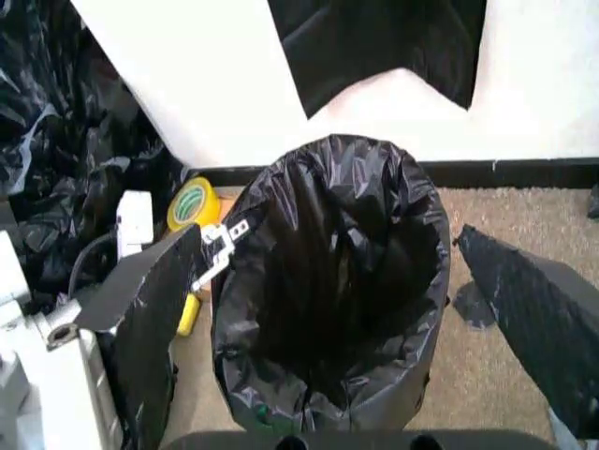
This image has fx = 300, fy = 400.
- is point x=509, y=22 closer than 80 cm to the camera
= Yes
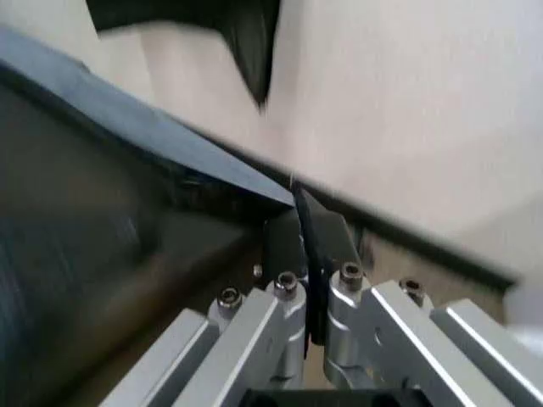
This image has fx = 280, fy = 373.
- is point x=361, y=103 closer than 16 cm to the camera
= No
